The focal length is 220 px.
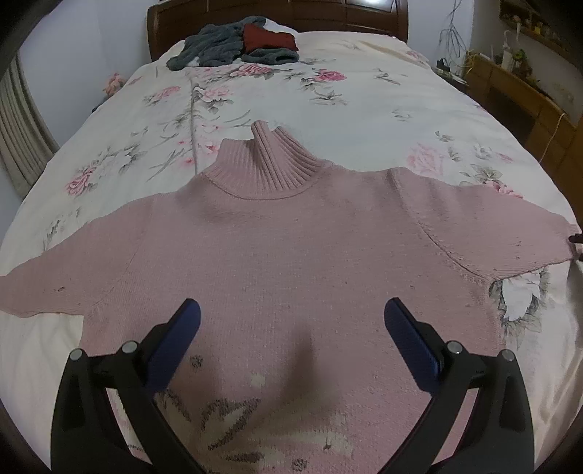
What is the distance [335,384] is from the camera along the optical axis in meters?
0.147

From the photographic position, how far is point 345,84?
48.2 centimetres

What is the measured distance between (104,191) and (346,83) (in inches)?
24.59

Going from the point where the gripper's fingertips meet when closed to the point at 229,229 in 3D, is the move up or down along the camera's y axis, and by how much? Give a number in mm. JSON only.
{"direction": "up", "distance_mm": 47}

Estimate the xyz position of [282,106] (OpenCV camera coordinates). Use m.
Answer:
(-0.022, -0.291, 0.426)

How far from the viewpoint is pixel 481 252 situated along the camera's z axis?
0.194 meters

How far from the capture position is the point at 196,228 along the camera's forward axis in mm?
246

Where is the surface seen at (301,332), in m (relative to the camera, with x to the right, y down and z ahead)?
(0.008, 0.077, 0.177)

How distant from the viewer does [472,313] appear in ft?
0.519

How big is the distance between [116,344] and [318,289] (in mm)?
216

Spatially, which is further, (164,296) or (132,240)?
(132,240)

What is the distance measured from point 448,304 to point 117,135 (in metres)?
0.752

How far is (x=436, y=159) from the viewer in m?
0.294

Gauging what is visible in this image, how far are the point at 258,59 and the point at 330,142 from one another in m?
0.619

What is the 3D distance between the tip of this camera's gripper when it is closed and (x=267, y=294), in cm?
7.3

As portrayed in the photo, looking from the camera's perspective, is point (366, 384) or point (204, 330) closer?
point (366, 384)

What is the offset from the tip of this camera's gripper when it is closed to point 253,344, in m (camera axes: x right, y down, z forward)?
(-0.033, 0.052, 0.042)

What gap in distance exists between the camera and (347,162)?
29.9 centimetres

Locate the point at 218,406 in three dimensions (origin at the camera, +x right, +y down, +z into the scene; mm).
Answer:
(-60, 134, 138)

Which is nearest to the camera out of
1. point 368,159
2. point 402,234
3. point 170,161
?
point 402,234

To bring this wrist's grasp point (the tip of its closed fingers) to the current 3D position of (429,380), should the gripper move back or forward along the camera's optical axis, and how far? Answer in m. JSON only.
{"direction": "back", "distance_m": 0.070}

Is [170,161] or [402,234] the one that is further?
[170,161]

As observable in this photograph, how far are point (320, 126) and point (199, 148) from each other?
0.213 m

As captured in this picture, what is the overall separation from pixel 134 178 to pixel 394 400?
18.41 inches

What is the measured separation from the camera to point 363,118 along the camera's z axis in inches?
14.65

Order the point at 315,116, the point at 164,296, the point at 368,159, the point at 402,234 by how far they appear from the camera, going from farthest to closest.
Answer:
the point at 315,116
the point at 368,159
the point at 402,234
the point at 164,296

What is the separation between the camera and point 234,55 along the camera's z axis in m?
0.702
